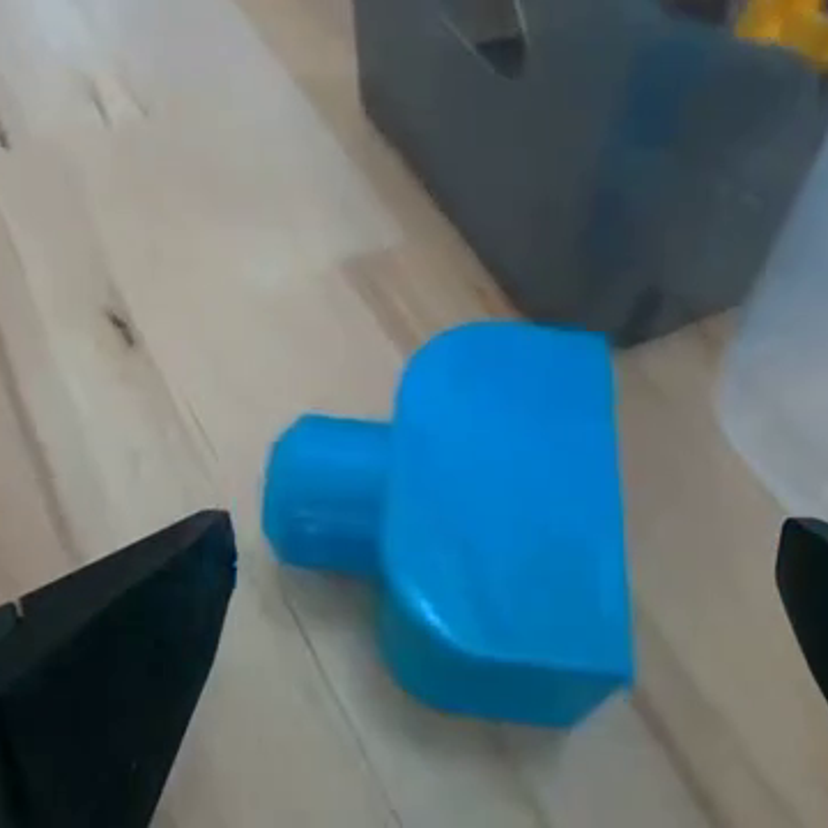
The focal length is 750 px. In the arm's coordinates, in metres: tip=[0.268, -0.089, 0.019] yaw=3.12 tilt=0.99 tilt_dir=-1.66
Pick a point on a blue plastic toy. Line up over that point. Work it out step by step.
Blue plastic toy: at (451, 502)
Spot straight below the gripper: (507, 555)
Error right in the picture ≈ -0.008 m
Error up in the picture ≈ 0.009 m
Picture right, in the arm's axes = (cos(yaw), sin(yaw)) = (cos(3.12), sin(3.12)) = (-1.000, 0.022)
Picture up, in the arm's axes = (-sin(yaw), cos(yaw)) = (-0.022, -1.000)
Move = error right × picture right + error up × picture up = -0.008 × (-1.000, 0.022) + 0.009 × (-0.022, -1.000) = (0.008, -0.009) m
Goal = tip + move = (0.268, -0.089) + (0.008, -0.009) = (0.276, -0.098) m
Length of the move = √(0.008² + (-0.009)²) = 0.012 m
Lined up to begin with (within 0.02 m)? 0.012 < 0.02, so yes
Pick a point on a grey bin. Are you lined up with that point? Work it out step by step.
Grey bin: at (606, 134)
Spot straight below the gripper: (507, 555)
Error right in the picture ≈ 0.016 m
Error up in the picture ≈ 0.066 m
Picture right, in the arm's axes = (cos(yaw), sin(yaw)) = (cos(3.12), sin(3.12)) = (-1.000, 0.022)
Picture up, in the arm's axes = (-sin(yaw), cos(yaw)) = (-0.022, -1.000)
Move = error right × picture right + error up × picture up = 0.016 × (-1.000, 0.022) + 0.066 × (-0.022, -1.000) = (-0.017, -0.066) m
Goal = tip + move = (0.268, -0.089) + (-0.017, -0.066) = (0.251, -0.155) m
Length of the move = √((-0.017)² + (-0.066)²) = 0.068 m
Lined up (within 0.02 m)? 0.068 ≥ 0.02, so no
